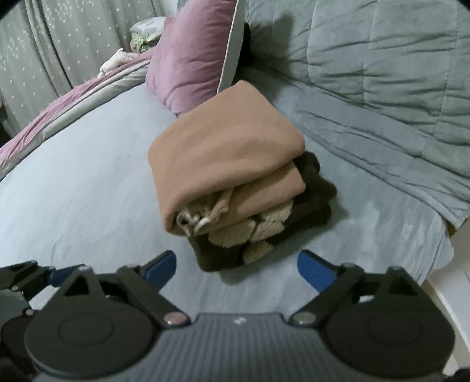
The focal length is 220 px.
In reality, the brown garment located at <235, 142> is 18.1 centimeters wide.
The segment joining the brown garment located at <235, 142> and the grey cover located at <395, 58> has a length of 27.2 centimeters.
